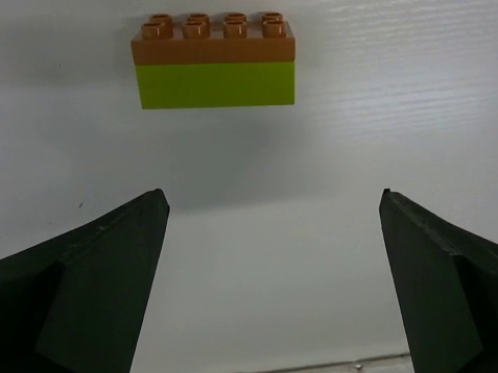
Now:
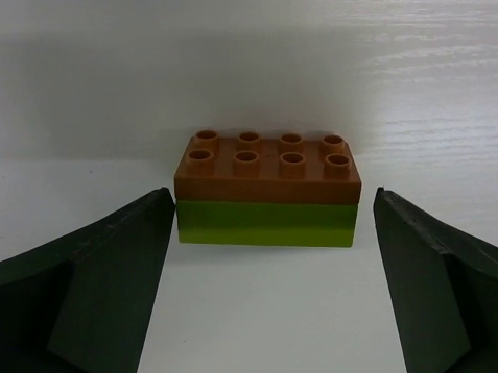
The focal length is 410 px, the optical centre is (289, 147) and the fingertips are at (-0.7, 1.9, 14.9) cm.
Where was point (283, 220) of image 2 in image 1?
[232, 78]
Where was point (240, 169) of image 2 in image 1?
[189, 32]
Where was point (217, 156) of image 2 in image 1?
[169, 30]
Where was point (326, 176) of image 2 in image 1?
[265, 36]
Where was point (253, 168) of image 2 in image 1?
[200, 31]
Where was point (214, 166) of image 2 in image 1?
[166, 33]
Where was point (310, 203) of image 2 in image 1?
[253, 61]
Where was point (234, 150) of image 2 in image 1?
[184, 22]
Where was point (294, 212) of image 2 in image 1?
[240, 69]
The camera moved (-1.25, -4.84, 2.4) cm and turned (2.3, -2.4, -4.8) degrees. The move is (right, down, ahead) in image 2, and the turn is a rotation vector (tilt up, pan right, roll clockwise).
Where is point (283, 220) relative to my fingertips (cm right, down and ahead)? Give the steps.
In image 1: (232, 78)
Lens distortion: small
With the camera's turn undone = (232, 78) rotated by (-2.3, 2.4, 4.8) degrees = (255, 91)
Parallax in y = 91 - 220 = -129 px
Pixels from centre = 91 - 147 = -56 px
Depth = (focal length * move down - pixels from centre * move ahead) / parallax = (410 * (-4.84) - (-56) * 2.4) / (-129) = (-1984.4 - (-134.4)) / (-129) = -1850 / (-129) = 14.3 cm
Right of the camera = (x - centre x) * depth / focal length = (283 - 289) * 14.3 / 410 = -0.2 cm
Down from the camera = (y - centre y) * depth / focal length = (220 - 147) * 14.3 / 410 = 2.5 cm
Offset = (right, down, depth) - fingertips = (-0.2, 2.5, 14.3) - (-0.7, 1.9, 14.9) = (0.5, 0.6, -0.6) cm
Between the fingers? yes
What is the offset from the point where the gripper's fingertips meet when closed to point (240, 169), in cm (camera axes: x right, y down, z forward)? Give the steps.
In image 1: (189, 32)
Lens distortion: small
With the camera's turn undone = (189, 32) rotated by (-2.3, 2.4, 4.8) degrees = (217, 43)
Parallax in y = 43 - 169 = -126 px
Pixels from centre = 43 - 147 = -104 px
Depth = (focal length * move down - pixels from centre * move ahead) / parallax = (410 * (-4.84) - (-104) * 2.4) / (-126) = (-1984.4 - (-249.6)) / (-126) = -1734.8 / (-126) = 13.8 cm
Right of the camera = (x - centre x) * depth / focal length = (240 - 289) * 13.8 / 410 = -1.6 cm
Down from the camera = (y - centre y) * depth / focal length = (169 - 147) * 13.8 / 410 = 0.7 cm
Offset = (right, down, depth) - fingertips = (-1.6, 0.7, 13.8) - (-0.7, 1.9, 14.9) = (-0.9, -1.2, -1.1) cm
Between the fingers? maybe
